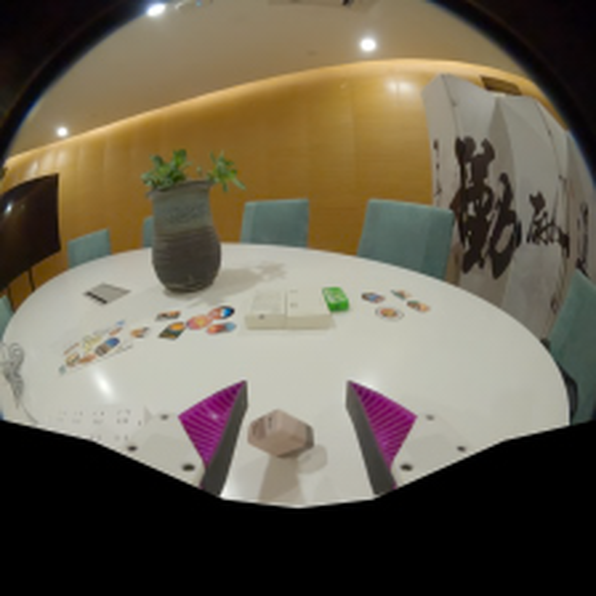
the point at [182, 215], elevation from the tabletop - 203 mm
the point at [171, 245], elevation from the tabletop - 136 mm
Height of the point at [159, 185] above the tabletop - 290 mm
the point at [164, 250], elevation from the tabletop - 127 mm
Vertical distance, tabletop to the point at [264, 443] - 40 mm
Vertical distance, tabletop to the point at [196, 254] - 102 mm
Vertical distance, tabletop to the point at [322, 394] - 0 mm
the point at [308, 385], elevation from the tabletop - 0 mm
